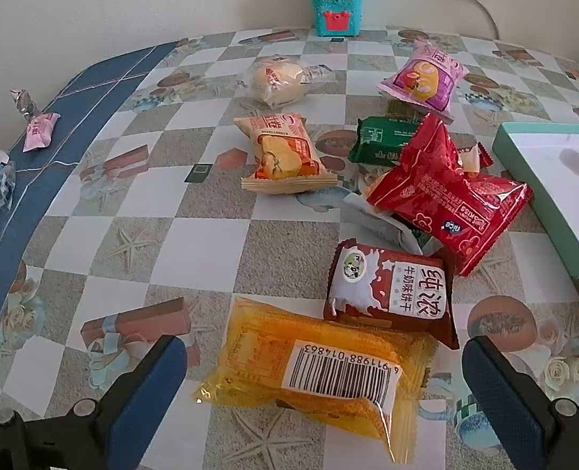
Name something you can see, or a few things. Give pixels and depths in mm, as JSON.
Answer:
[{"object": "round bun", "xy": [277, 79], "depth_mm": 295}, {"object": "green packet", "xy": [377, 140], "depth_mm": 245}, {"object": "bright red bag", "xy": [452, 193], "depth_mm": 163}, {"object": "dark red biscuit packet", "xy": [393, 294], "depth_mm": 168}, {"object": "orange packet", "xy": [319, 374], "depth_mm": 130}, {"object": "teal tin", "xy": [336, 10], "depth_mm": 417}]

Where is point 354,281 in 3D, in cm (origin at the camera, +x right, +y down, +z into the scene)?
(3.5, 2.6, 17.5)

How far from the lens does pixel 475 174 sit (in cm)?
18.0

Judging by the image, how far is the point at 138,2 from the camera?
47.9 centimetres

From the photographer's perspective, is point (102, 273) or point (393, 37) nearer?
point (102, 273)

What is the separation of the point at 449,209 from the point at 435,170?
0.02 metres

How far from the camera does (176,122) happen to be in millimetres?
346

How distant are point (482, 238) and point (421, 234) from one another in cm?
3.9

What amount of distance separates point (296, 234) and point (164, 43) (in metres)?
0.57

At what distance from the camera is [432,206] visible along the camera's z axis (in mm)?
170

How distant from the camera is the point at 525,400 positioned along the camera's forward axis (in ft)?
0.20

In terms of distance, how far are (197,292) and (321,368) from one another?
113 mm

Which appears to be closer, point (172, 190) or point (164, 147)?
point (172, 190)

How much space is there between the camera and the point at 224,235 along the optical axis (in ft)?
0.78

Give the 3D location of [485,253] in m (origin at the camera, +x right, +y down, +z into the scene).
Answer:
(0.138, 0.013, 0.201)

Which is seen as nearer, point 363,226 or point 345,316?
point 345,316

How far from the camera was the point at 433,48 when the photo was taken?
24.6 centimetres

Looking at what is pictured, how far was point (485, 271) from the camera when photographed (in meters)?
0.19
